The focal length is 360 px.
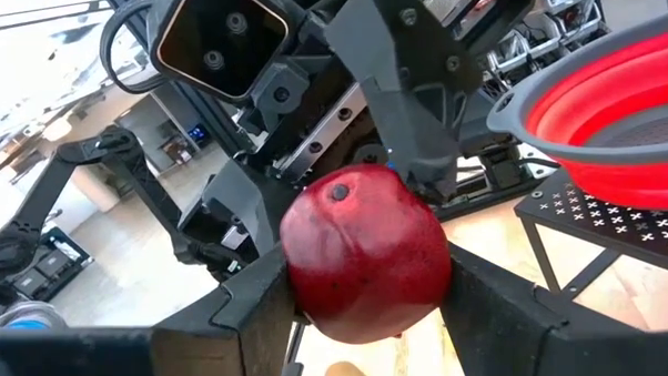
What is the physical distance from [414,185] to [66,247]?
6.051 meters

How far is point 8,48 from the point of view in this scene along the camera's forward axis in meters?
3.755

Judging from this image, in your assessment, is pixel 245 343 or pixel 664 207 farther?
pixel 664 207

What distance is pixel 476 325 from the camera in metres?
0.079

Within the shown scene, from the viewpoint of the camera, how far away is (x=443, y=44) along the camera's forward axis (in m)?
0.124

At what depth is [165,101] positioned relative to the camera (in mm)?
4957

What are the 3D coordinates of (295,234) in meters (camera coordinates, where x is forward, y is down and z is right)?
(0.086, 0.011, -0.009)

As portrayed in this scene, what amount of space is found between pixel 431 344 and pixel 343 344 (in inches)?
5.23

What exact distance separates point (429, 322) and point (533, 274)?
138 mm

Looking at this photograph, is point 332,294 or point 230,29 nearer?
point 332,294

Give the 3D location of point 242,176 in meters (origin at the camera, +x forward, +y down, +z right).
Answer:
(0.155, -0.005, -0.040)

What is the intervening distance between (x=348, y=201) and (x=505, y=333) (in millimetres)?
42

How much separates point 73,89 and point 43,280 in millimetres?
2505

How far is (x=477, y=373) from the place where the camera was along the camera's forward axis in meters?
0.079

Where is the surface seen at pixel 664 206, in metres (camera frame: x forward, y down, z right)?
(0.239, 0.013, 0.219)

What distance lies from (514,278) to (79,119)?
19.200 feet

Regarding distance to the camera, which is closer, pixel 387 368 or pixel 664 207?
pixel 664 207

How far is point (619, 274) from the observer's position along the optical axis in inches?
14.82

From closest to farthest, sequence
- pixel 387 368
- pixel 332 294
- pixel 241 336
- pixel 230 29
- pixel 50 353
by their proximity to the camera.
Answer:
pixel 50 353 < pixel 241 336 < pixel 332 294 < pixel 230 29 < pixel 387 368

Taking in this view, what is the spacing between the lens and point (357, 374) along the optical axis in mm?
405

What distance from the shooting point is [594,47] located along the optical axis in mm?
331

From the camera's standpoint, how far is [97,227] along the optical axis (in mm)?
5375

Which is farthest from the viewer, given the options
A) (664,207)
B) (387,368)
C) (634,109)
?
(387,368)
